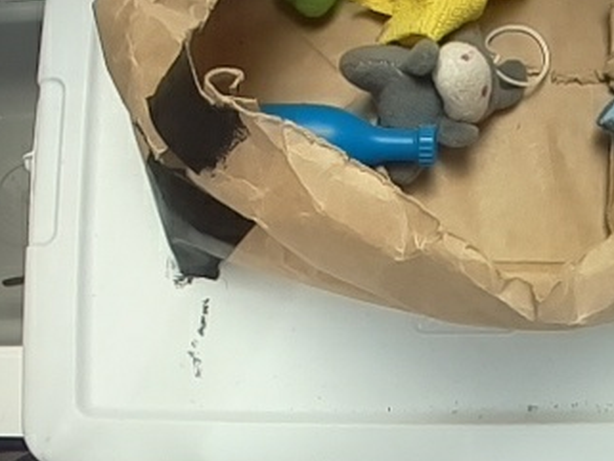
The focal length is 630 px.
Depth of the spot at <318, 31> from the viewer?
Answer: Estimated at 30.8 cm.
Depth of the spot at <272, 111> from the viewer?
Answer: Estimated at 27.2 cm.
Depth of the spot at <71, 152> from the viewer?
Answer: Estimated at 31.7 cm.
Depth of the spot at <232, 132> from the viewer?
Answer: Estimated at 18.1 cm.
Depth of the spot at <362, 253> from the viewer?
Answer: Estimated at 17.5 cm.
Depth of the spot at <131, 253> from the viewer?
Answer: Estimated at 30.4 cm.
